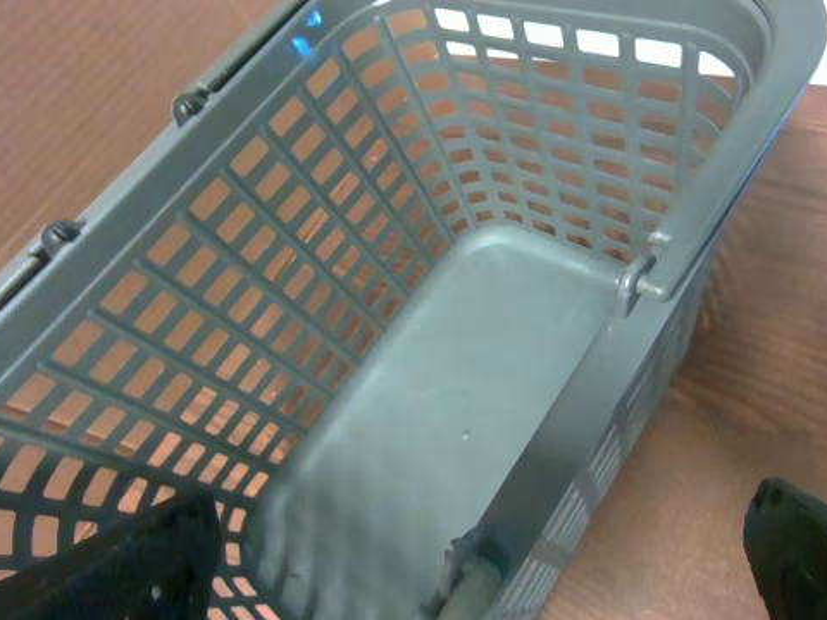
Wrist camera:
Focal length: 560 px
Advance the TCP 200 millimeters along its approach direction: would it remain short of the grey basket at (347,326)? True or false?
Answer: true
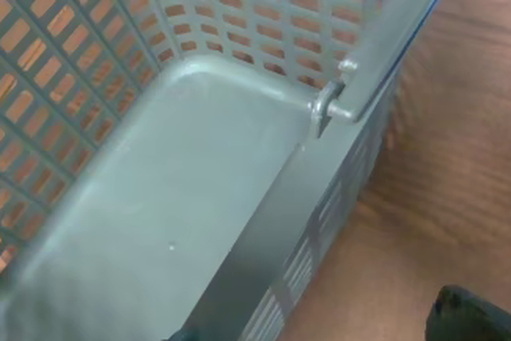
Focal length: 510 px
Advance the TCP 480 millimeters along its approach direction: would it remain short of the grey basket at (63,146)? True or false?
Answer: false
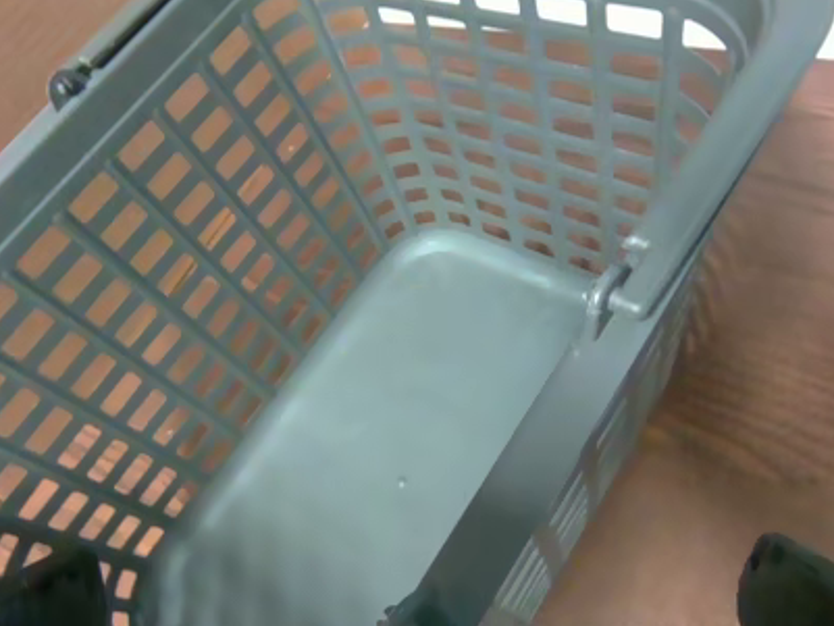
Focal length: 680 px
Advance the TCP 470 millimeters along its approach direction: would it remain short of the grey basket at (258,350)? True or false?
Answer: false
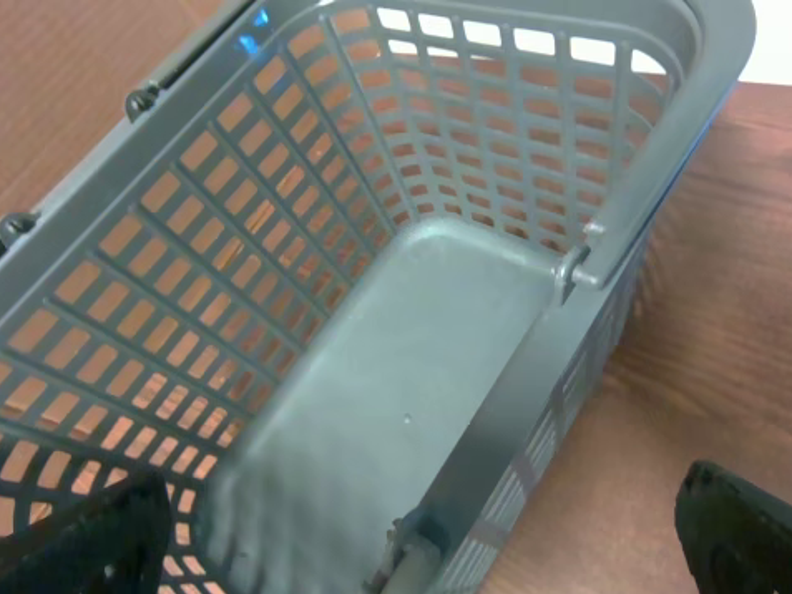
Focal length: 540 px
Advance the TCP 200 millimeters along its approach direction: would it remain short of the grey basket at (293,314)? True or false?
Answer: true
